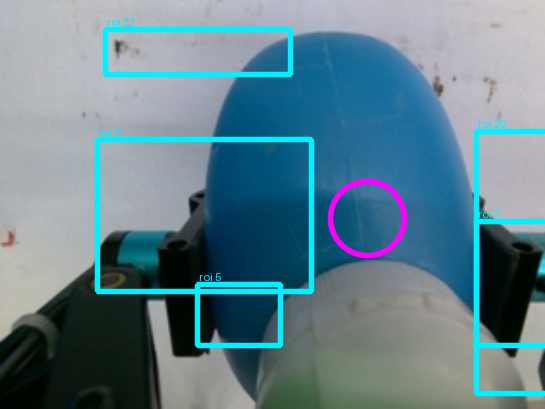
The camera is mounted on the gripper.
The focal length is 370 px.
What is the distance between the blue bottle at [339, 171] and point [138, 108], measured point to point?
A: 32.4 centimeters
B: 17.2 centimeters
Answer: B
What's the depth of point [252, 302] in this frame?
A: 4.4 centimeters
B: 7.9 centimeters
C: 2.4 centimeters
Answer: B
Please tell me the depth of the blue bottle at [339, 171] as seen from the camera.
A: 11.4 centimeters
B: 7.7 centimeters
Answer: B
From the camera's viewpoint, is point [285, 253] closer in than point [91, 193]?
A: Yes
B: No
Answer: A
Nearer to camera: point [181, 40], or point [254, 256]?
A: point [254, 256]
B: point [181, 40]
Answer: A
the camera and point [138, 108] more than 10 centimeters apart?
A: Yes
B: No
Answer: A
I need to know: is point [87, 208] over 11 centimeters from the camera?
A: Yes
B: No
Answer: A
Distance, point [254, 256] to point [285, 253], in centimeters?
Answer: 0.7 centimeters
